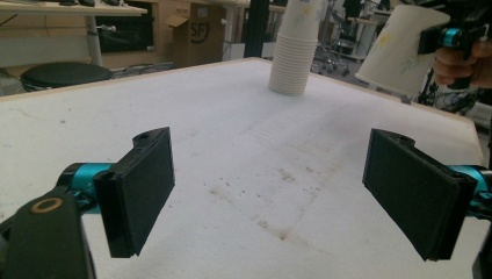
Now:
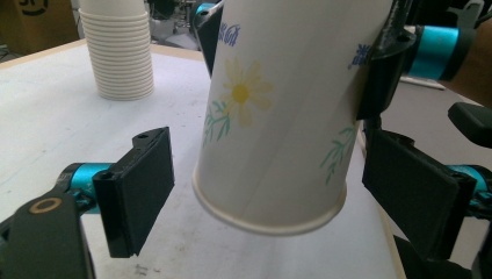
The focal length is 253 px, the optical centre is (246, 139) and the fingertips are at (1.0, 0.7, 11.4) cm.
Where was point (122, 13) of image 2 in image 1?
[305, 37]
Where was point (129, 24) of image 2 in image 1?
[306, 45]
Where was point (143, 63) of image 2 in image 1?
[305, 72]
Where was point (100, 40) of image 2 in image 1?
[285, 52]
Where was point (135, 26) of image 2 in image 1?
[308, 46]
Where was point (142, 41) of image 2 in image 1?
[309, 57]
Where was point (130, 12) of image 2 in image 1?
[309, 37]
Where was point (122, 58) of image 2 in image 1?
[294, 66]
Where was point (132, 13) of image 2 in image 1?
[310, 38]
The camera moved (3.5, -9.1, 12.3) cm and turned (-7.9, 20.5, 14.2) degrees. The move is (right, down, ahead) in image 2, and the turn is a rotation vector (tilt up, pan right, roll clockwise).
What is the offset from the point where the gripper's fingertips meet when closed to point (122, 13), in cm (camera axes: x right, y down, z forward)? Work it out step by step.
Same point in image 1: (305, 37)
Lens distortion: small
With the camera's turn undone = (305, 37) rotated by (7.9, -20.5, -14.2) degrees = (182, -7)
Parallax in x = 182 - 122 = 60 px
Pixels from centre = 182 - 246 = -64 px
Depth = (focal length * move right - pixels from centre * move ahead) / parallax = (253 * 3.5 - (-64) * 12.3) / 60 = (885.5 - (-787.2)) / 60 = 1672.7 / 60 = 27.9 cm
Right of the camera ~ -13.8 cm
Down from the camera ~ -14.1 cm
From the fingertips = (right, down, depth) - fingertips = (-13.8, -14.1, 27.9) - (1.0, 0.7, 11.4) = (-14.8, -14.8, 16.5) cm
If I closed now, would that point be between the fingertips? no
